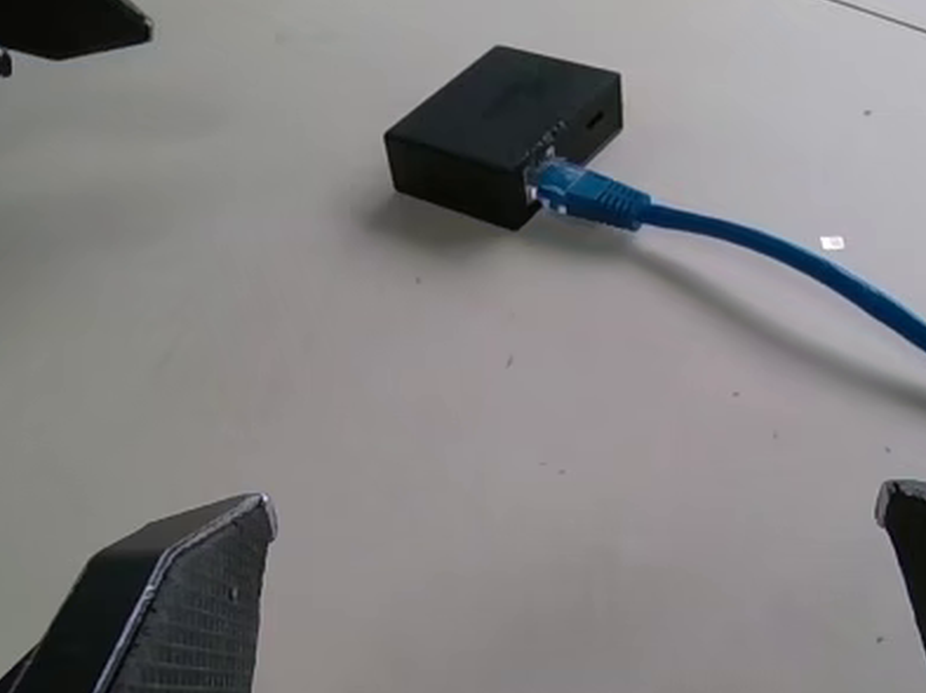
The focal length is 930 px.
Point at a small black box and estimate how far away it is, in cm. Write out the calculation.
Position in the image: (525, 106)
Opposite edges: (432, 200), (574, 63)
Size in the image = √((574 − 432)² + (200 − 63)²) = 197 px
Actual size ≈ 5.7 cm
Depth = focal length × actual size / size in the image = 930 × 5.7 / 197 = 26.9 cm
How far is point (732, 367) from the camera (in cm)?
20.7
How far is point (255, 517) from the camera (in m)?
0.09
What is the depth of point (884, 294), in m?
0.21
